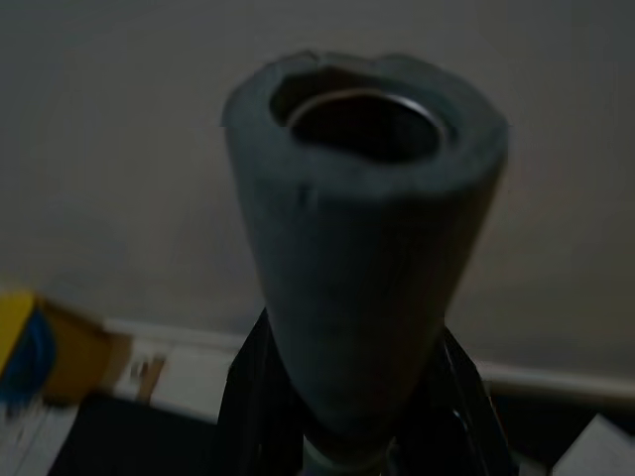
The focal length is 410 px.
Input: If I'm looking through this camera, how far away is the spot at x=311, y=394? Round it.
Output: From the lens, the spot at x=311, y=394 is about 6 cm away.
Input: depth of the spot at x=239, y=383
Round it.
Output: The camera sees the spot at x=239, y=383 at a depth of 6 cm.
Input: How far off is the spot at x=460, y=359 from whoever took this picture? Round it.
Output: The camera is separated from the spot at x=460, y=359 by 7 cm.
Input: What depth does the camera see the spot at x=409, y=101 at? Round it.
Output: The estimated depth of the spot at x=409, y=101 from the camera is 6 cm.
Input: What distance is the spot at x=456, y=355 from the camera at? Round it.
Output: From where the picture was taken, the spot at x=456, y=355 is about 7 cm away.
